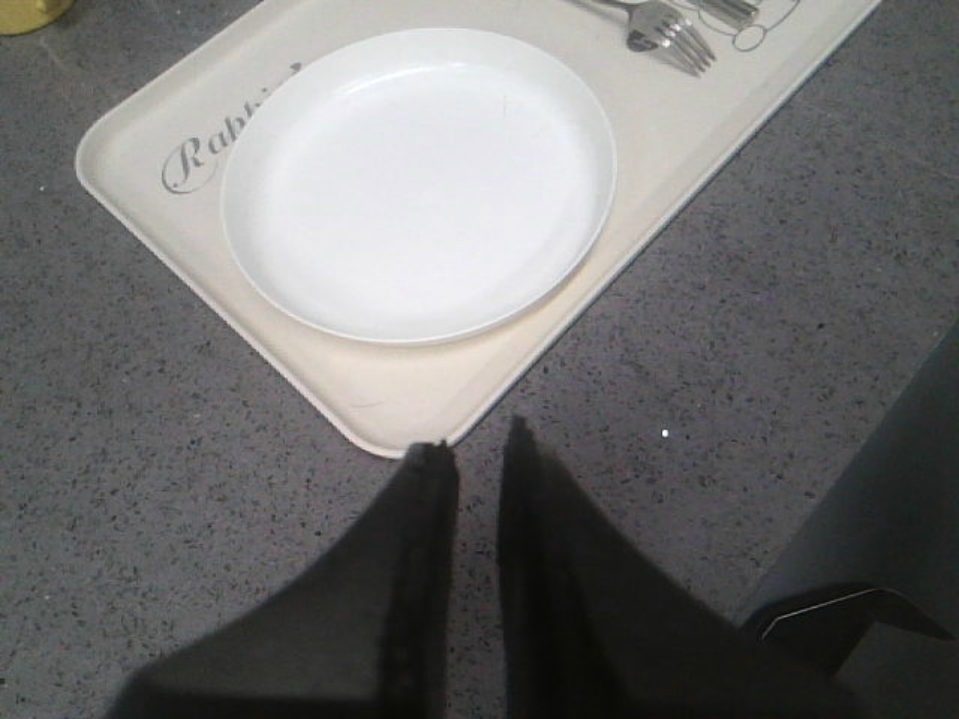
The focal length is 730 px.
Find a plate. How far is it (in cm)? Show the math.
Position in the image: (417, 187)
Edges: (224, 186), (613, 186)
Apparent span = 613 − 224 = 389 px
Physical span ≈ 18.3 cm
Distance from the camera = focal length × physical span / apparent span = 730 × 18.3 / 389 = 34.3 cm
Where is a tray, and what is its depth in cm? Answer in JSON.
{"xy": [152, 158], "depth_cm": 38.7}
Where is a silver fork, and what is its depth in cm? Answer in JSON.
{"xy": [657, 26], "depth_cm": 39.7}
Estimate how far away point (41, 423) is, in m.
0.320
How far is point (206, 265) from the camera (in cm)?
34.8
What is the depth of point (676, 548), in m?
0.270
